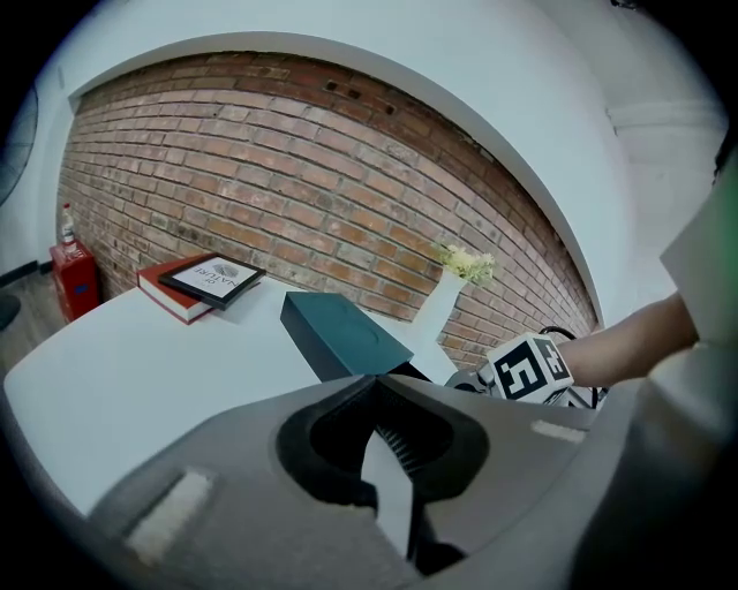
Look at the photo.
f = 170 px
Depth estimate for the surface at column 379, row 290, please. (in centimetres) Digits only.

58.3

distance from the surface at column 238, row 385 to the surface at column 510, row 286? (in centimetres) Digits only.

97.0

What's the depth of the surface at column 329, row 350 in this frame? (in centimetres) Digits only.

24.1

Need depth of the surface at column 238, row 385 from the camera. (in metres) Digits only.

0.179

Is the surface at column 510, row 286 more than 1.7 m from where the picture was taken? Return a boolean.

False

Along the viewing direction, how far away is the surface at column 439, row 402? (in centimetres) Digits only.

6.4

